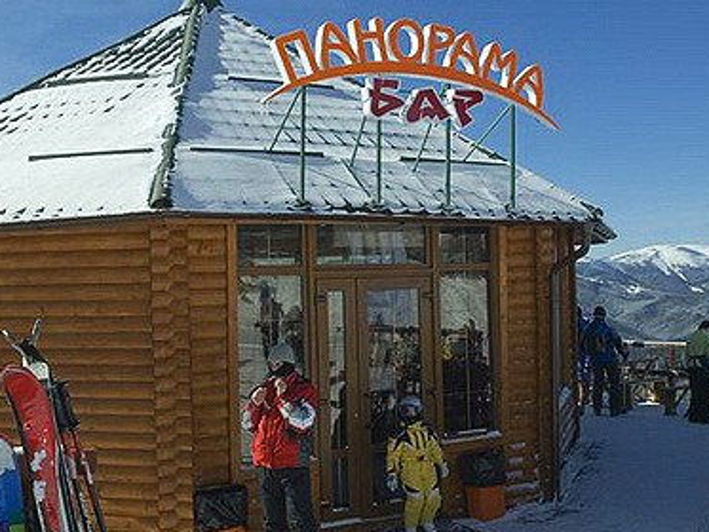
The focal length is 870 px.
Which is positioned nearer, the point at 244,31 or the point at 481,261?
the point at 481,261

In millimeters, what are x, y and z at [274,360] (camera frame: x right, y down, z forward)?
(-573, 683, 6369)

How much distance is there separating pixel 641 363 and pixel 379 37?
11.1 meters

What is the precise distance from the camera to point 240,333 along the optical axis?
700 cm

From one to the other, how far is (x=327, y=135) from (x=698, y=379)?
767cm

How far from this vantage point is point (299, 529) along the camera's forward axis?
609 cm

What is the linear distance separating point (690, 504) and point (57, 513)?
593 cm

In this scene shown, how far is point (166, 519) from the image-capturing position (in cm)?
675

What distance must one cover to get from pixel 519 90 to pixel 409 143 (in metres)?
1.50

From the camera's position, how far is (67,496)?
494 cm

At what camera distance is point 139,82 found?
369 inches

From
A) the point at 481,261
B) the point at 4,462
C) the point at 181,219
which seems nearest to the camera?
the point at 4,462

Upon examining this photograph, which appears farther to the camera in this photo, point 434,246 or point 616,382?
point 616,382

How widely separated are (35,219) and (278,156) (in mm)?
2063

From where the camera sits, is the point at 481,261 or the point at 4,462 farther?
the point at 481,261

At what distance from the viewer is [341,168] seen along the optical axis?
25.8 ft

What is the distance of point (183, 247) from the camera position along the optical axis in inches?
266

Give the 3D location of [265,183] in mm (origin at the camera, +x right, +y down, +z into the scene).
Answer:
(-719, -673, 7145)

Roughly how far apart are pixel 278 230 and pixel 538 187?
10.1ft

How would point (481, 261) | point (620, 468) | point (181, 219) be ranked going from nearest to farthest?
point (181, 219) < point (481, 261) < point (620, 468)

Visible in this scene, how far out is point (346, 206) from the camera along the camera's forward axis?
7.06 metres

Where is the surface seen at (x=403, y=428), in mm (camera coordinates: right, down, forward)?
(413, 1349, 7176)

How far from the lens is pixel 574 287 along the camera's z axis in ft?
37.9
